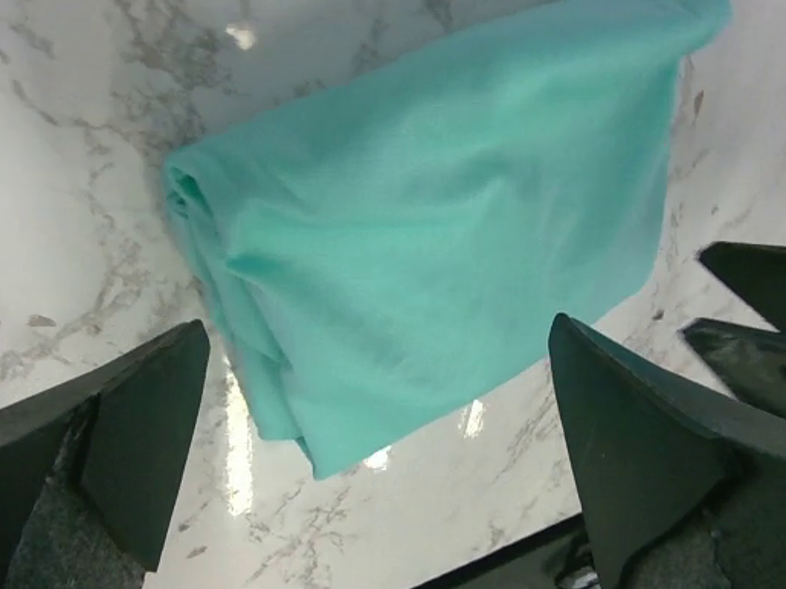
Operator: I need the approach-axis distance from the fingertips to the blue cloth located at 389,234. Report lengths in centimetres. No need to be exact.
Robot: 6
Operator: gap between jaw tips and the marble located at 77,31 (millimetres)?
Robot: 127
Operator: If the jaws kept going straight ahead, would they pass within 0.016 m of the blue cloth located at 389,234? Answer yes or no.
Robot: No
